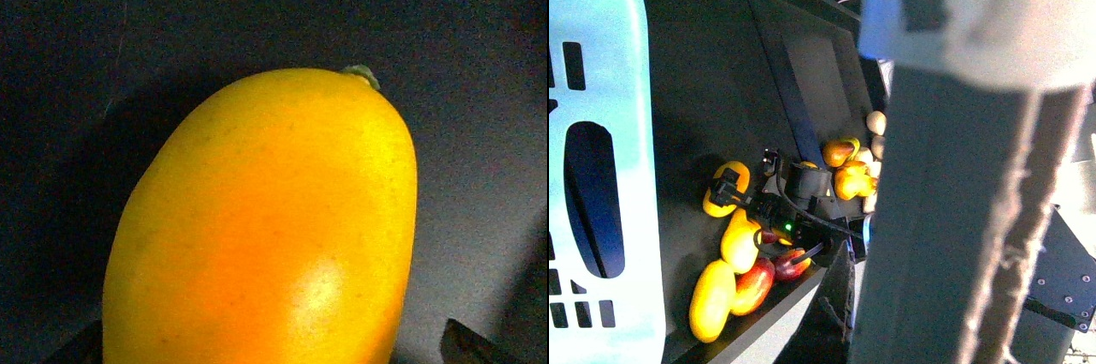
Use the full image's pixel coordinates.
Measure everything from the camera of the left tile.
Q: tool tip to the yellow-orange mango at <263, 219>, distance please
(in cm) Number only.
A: 4.2
